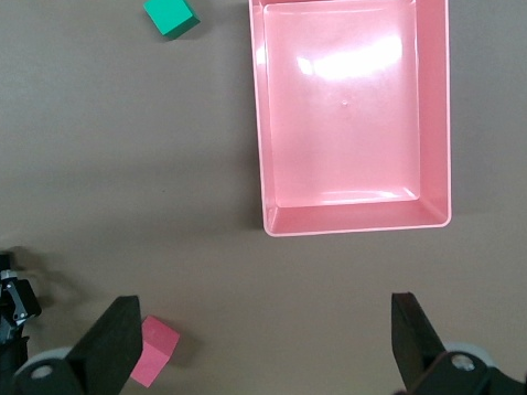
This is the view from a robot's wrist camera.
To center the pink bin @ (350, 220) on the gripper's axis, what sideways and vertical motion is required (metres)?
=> right: 0.090 metres, down: 0.091 metres
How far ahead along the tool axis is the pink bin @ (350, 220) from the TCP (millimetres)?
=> 413 millimetres
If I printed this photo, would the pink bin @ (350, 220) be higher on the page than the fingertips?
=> yes
